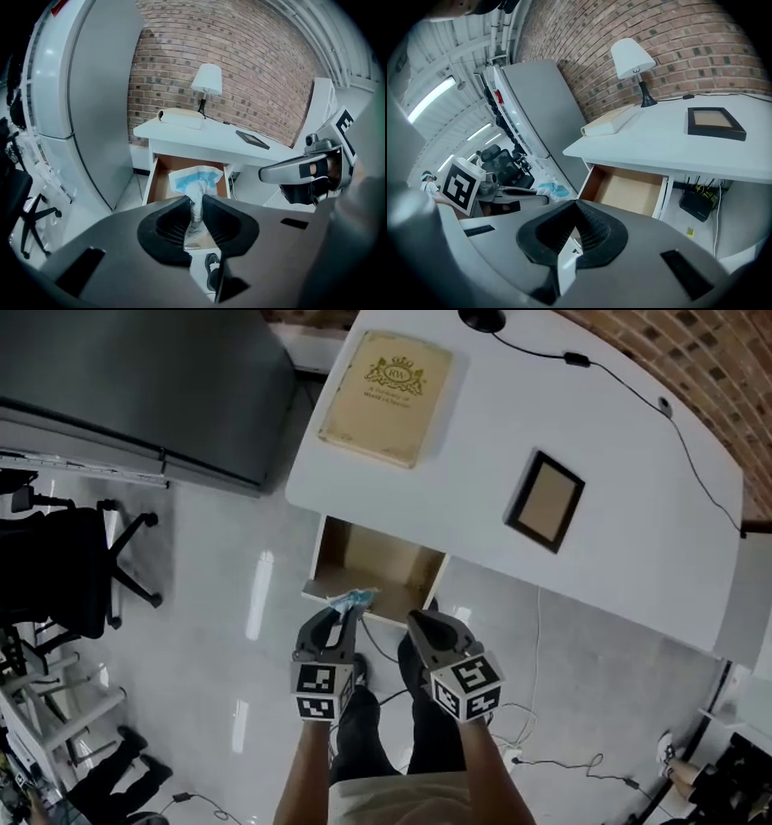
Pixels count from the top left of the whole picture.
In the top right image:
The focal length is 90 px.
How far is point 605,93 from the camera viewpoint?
0.635 m

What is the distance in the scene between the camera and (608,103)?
675 millimetres

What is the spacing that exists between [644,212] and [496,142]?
640.4 cm

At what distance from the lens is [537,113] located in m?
0.615

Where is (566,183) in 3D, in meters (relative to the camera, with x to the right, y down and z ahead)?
(-0.106, 0.261, 0.805)

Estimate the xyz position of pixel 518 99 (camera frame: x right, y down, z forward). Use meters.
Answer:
(-0.429, -0.392, 0.519)

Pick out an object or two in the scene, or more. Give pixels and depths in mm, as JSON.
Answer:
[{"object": "drawer", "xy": [628, 189], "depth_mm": 337}]

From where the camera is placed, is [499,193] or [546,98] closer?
[499,193]

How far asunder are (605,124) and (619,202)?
1.020 ft

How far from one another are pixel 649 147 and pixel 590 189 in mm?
334

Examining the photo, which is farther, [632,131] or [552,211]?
[632,131]

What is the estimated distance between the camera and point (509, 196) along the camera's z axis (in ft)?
0.421

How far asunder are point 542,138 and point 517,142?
2.067ft

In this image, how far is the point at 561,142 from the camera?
0.750 m

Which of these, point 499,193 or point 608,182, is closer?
point 499,193

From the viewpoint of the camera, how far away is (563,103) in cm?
73.6

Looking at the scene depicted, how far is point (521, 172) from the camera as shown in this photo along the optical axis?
1.374 meters

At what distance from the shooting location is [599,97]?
2.302 ft
